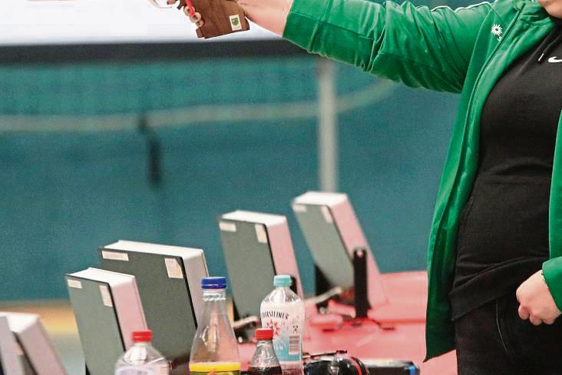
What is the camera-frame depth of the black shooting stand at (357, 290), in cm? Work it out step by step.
Opposite edges: (357, 247), (357, 324)
True size across the line of sight ≈ 14.4 cm
Apparent size = 324 − 247 = 77 px
Focal length ≈ 4270 px
Distance from the camera = focal length × true size / apparent size = 4270 × 14.4 / 77 = 798.5 cm
